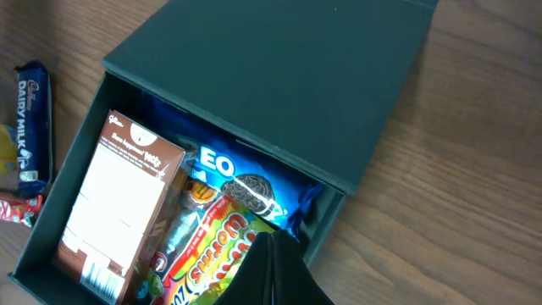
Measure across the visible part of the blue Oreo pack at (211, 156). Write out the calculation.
Actual size ~ 16.5 cm
Edges: (139, 116), (308, 210)
Apparent size = sqrt((308 - 139)**2 + (210 - 116)**2) = 193 px
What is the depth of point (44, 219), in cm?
21.3
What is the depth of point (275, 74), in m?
0.197
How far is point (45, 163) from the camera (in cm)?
29.8
